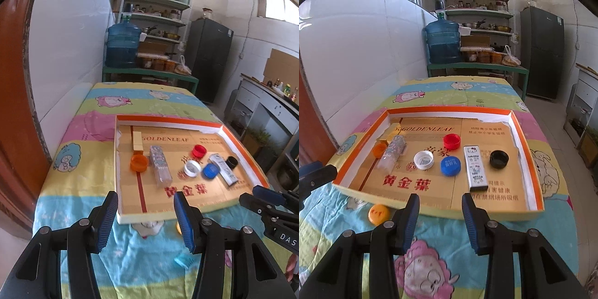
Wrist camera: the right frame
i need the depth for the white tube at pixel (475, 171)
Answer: about 19.3 centimetres
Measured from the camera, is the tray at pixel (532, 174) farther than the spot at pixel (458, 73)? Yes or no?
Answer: no
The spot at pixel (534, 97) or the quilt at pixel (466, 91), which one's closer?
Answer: the quilt at pixel (466, 91)
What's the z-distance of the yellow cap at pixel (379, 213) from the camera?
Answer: about 15.3 centimetres
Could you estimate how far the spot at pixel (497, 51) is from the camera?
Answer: about 164.2 centimetres
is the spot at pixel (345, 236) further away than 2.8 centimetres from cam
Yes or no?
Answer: yes
